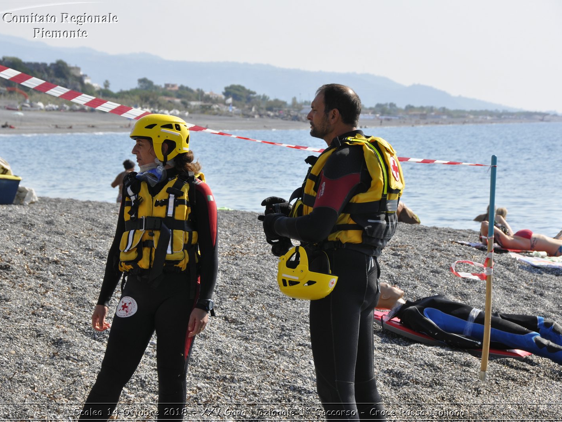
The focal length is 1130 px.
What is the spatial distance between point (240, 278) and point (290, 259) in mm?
7853

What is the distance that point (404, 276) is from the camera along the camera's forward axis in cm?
1506

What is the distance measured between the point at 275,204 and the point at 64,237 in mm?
9944

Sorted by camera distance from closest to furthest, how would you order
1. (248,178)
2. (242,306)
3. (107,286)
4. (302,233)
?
(302,233) < (107,286) < (242,306) < (248,178)

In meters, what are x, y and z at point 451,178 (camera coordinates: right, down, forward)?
(9.73, -1.88, 64.67)

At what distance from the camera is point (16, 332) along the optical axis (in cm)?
953

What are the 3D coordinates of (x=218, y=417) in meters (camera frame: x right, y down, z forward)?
(-0.42, 1.40, 7.69)

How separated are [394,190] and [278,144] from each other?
17.8 feet

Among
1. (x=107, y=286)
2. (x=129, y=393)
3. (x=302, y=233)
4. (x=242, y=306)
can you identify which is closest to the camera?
(x=302, y=233)

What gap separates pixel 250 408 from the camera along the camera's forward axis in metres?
7.96

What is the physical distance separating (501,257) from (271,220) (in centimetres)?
1313

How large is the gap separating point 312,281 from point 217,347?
437cm

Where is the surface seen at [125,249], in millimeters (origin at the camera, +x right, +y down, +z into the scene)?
(-839, 208, 6113)

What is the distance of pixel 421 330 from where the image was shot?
11.0 metres

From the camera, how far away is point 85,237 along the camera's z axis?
1610 centimetres

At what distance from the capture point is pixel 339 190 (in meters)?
5.46

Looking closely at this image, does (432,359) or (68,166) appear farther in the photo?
(68,166)

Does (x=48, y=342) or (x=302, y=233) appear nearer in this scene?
(x=302, y=233)

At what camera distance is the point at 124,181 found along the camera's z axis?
633 cm

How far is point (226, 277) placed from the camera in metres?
13.7

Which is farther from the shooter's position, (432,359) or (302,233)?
(432,359)

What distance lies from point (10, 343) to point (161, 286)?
3.46 m

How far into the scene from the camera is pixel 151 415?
7.59 m
